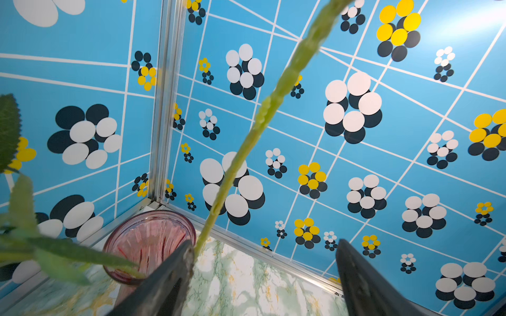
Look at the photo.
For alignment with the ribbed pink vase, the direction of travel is left.
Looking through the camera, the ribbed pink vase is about 9.6in away.
